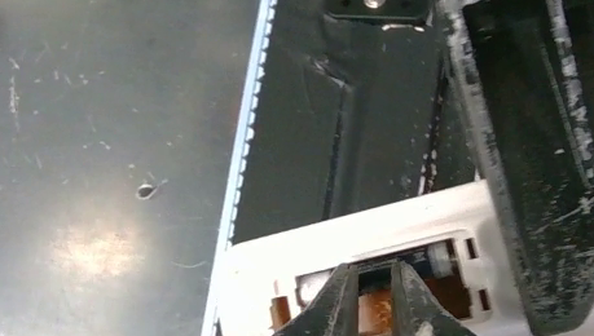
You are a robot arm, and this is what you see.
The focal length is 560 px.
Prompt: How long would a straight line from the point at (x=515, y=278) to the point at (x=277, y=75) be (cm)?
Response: Around 28.5 cm, point to point.

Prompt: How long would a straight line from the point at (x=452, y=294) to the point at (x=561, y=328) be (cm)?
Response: Around 2.8 cm, point to point.

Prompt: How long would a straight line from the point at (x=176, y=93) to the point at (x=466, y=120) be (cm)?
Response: Around 30.8 cm, point to point.

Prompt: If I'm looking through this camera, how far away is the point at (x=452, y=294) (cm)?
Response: It's 13.6 cm away.

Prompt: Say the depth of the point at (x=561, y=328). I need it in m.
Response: Roughly 0.119 m from the viewpoint.

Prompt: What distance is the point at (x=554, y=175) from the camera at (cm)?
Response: 12.2 cm or so.

